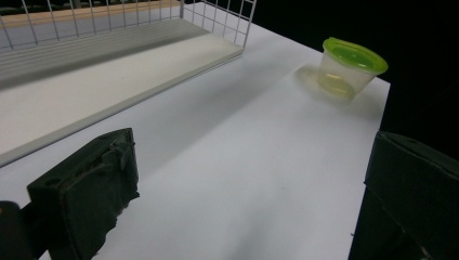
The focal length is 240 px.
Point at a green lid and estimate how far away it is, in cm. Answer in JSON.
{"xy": [351, 54], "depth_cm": 38.7}
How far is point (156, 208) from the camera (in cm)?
18.3
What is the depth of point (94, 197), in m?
0.064
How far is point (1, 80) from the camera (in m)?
0.231
